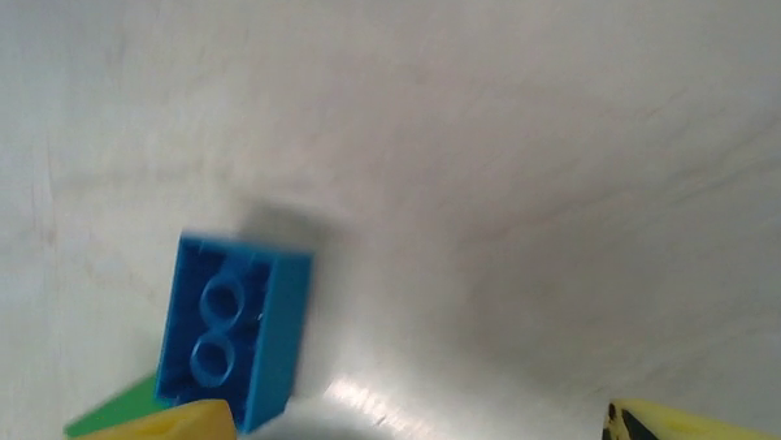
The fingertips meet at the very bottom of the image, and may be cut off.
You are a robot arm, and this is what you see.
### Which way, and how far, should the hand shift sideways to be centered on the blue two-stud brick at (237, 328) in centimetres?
4.8 cm to the left

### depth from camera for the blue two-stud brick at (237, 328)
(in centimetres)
Approximately 13.8 cm

